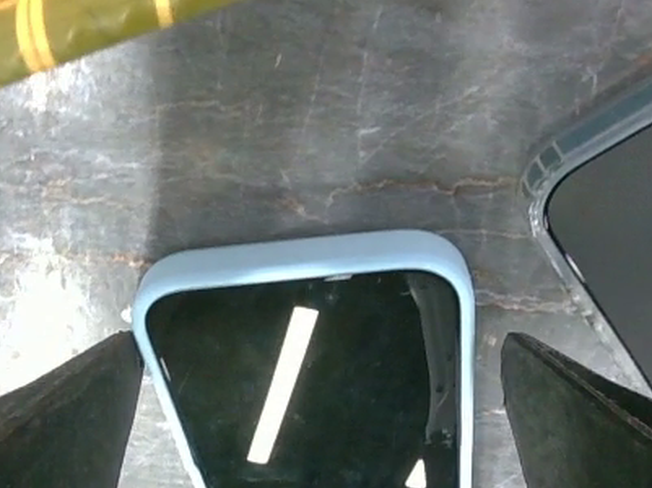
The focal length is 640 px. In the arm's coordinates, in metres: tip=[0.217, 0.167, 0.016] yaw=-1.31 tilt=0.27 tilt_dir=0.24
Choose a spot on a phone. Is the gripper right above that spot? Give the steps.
Phone: at (308, 428)
Going straight down, the gripper lands at: (320, 347)
Offset right in the image ~ -0.003 m
Offset up in the image ~ -0.027 m
Image right, in the arm's axes = (cos(yaw), sin(yaw)) = (cos(-1.31), sin(-1.31)) = (0.258, -0.966)
Image up, in the arm's axes = (-sin(yaw), cos(yaw)) = (0.966, 0.258)
Move = offset right * image right + offset up * image up = -0.003 * (0.258, -0.966) + (-0.027) * (0.966, 0.258) = (-0.027, -0.004) m
Target = tip + move = (0.217, 0.167) + (-0.027, -0.004) = (0.190, 0.163) m
Distance to move = sqrt((-0.027)**2 + (-0.004)**2) = 0.027 m
Lined up (within 0.02 m)? 0.027 >= 0.02, so no
